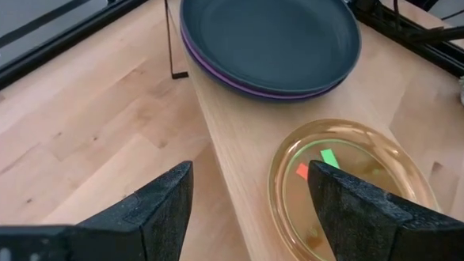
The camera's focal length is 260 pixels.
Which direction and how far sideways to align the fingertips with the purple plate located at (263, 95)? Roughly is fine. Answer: Right 0.02 metres.
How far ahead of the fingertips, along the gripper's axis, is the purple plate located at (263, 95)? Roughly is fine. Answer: Approx. 0.15 metres.
